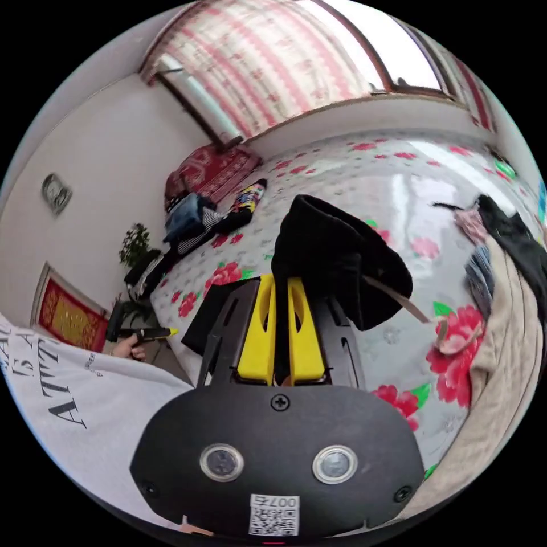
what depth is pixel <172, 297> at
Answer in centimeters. 76.5
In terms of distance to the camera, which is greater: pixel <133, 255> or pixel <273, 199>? pixel <133, 255>
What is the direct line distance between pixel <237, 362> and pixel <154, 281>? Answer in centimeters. 126.9
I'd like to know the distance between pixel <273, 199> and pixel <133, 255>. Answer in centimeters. 128.6
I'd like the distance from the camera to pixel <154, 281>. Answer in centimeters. 98.5
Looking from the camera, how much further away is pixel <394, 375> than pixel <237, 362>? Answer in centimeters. 14.3
